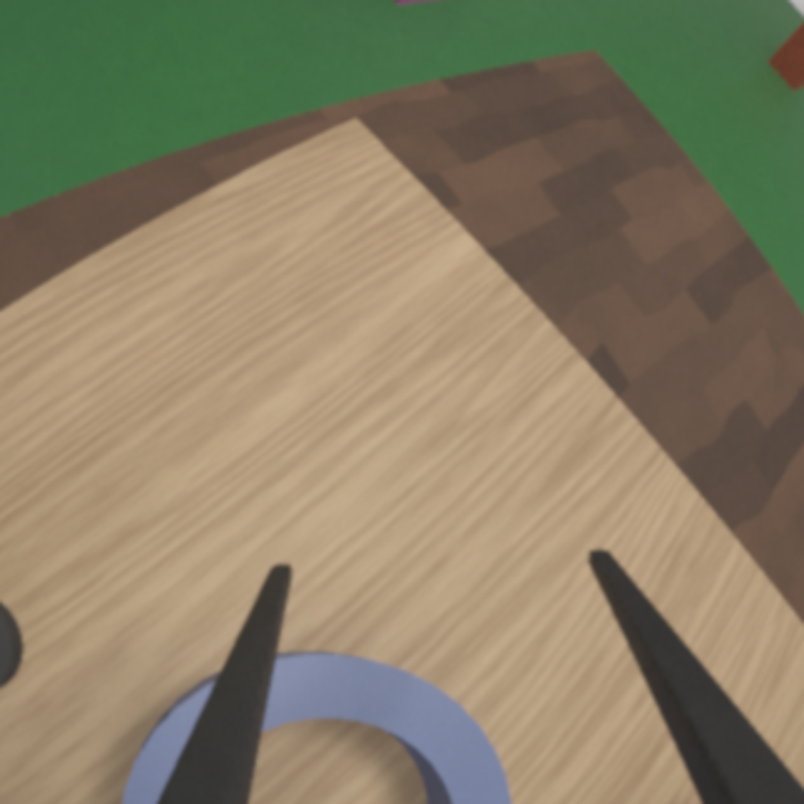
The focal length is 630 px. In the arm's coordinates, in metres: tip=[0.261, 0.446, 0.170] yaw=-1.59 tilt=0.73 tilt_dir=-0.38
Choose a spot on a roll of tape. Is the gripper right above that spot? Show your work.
Roll of tape: pixel (416, 715)
Spot straight below the gripper: (355, 587)
Offset right in the image ≈ 0.012 m
Offset up in the image ≈ -0.040 m
Image right, in the arm's axes = (cos(yaw), sin(yaw)) = (cos(-1.59), sin(-1.59)) = (-0.019, -1.000)
Image up, in the arm's axes = (-sin(yaw), cos(yaw)) = (1.000, -0.019)
Move = offset right × image right + offset up × image up = 0.012 × (-0.019, -1.000) + (-0.040) × (1.000, -0.019) = (-0.040, -0.011) m
Target = tip + move = (0.261, 0.446) + (-0.040, -0.011) = (0.221, 0.435) m
Distance to move = √((-0.040)² + (-0.011)²) = 0.041 m
Lined up (within 0.02 m)? 0.041 ≥ 0.02, so no
